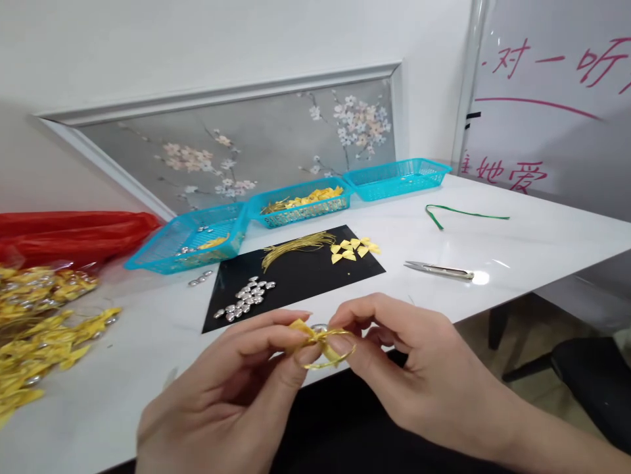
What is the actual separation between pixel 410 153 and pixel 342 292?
2.176 feet

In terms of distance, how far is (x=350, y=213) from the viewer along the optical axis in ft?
1.812

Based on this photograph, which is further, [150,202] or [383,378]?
[150,202]

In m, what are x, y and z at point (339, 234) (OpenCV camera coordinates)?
(0.055, -0.006, 0.456)

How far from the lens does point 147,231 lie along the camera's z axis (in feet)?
1.947

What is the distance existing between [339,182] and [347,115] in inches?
9.05

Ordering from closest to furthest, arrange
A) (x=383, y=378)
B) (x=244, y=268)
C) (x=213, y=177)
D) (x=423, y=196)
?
(x=383, y=378) → (x=244, y=268) → (x=423, y=196) → (x=213, y=177)

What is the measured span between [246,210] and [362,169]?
39.0 cm

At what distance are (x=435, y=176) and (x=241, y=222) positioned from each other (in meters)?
0.538

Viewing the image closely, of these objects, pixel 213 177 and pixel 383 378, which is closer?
pixel 383 378

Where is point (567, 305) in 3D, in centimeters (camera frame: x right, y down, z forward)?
(76.8, 28.1, 50.4)

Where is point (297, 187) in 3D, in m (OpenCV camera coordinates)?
(-0.051, -0.206, 0.684)

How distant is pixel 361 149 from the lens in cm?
63.4

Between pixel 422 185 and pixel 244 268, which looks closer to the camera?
pixel 244 268

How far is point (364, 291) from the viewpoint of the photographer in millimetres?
304

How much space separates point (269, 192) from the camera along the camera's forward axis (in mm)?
678

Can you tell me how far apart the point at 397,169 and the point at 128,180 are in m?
0.725

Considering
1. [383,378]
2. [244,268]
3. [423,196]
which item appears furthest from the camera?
[423,196]

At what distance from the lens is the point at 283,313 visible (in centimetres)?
15.2

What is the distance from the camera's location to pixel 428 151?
671mm

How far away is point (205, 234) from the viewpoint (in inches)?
25.60

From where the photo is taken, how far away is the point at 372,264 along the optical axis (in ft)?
1.160

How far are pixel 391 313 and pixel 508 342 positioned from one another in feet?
3.278
